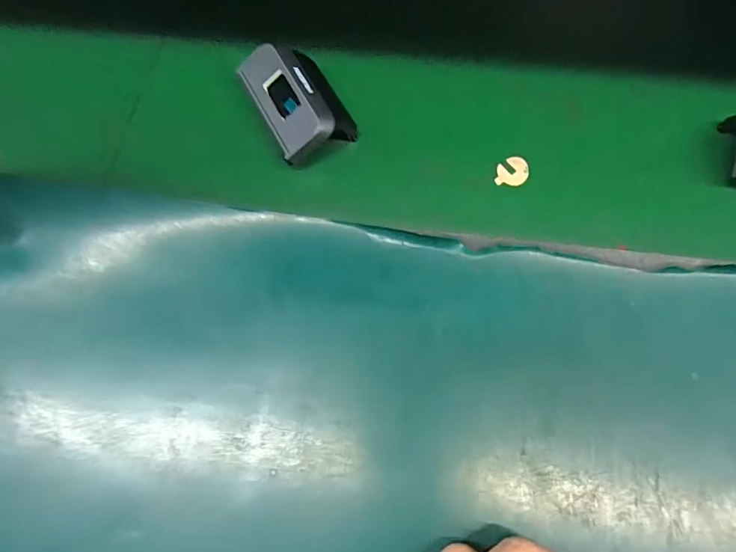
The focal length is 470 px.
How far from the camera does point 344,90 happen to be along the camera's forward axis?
0.306 metres

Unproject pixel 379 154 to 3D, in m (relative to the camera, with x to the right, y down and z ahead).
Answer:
(0.008, -0.081, 0.314)

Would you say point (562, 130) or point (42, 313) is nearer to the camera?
point (42, 313)

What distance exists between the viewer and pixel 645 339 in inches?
8.88

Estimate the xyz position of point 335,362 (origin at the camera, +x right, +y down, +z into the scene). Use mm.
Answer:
(-16, 43, 232)

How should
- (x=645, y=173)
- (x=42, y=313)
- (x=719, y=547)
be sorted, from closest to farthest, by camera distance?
(x=719, y=547) < (x=42, y=313) < (x=645, y=173)

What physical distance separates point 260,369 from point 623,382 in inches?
6.87

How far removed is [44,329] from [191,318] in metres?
0.079

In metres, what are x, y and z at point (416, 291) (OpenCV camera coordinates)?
(0.025, 0.008, 0.239)

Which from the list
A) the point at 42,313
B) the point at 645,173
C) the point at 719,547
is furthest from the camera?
the point at 645,173

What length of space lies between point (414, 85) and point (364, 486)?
0.803 ft

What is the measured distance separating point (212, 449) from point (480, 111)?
0.840ft

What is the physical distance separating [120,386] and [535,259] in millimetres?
219

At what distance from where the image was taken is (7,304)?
0.831 feet

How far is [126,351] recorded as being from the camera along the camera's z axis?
24.3 cm

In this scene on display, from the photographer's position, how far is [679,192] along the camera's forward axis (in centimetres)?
28.5

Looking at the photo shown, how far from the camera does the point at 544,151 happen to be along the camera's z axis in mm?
303

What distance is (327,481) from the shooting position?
214mm

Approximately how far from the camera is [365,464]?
0.219m

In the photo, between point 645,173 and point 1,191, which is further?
point 645,173

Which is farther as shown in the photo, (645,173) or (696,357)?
(645,173)

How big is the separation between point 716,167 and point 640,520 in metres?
0.209

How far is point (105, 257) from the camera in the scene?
0.254 metres
